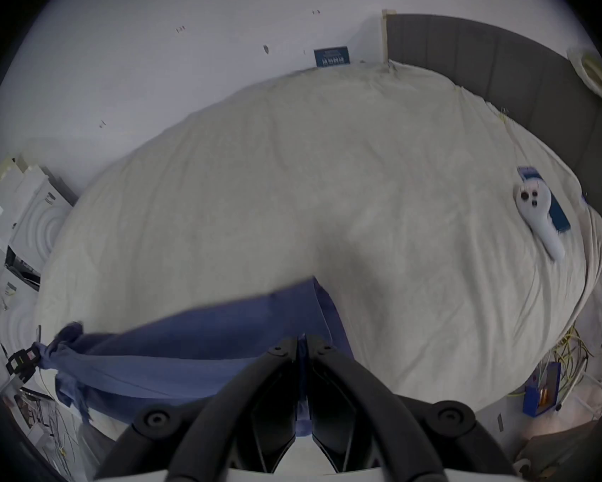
Q1. I want to know how far point (x=285, y=213) is from the camera. (Unit: centimeters)
A1. 26.0

Q2. I want to know how far point (x=379, y=159) is from the camera. (Unit: centimeters)
A2. 28.1

Q3. I want to know how far point (x=178, y=116) is from the camera. (Unit: centimeters)
A3. 80.4

